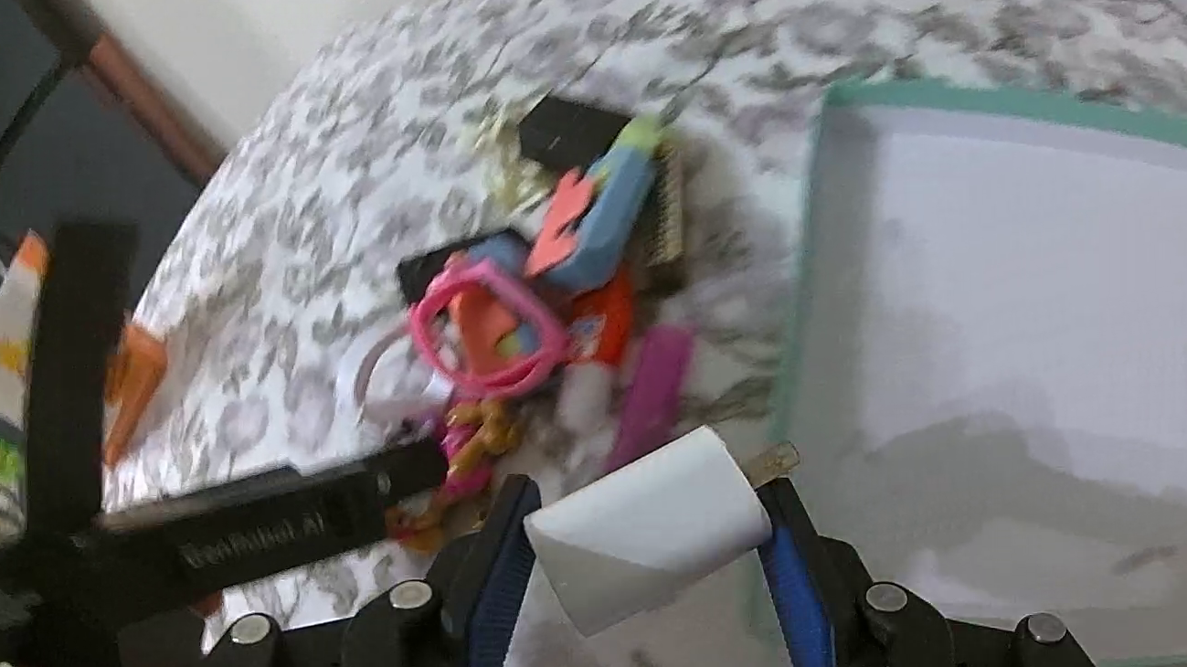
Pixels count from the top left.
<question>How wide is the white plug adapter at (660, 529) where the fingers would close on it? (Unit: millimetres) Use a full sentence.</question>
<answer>A gripper closing on the white plug adapter at (660, 529) needs an opening of about 26 millimetres.</answer>
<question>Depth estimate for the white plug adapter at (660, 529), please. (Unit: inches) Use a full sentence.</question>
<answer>In camera coordinates, the white plug adapter at (660, 529) has a depth of 3.9 inches.</answer>
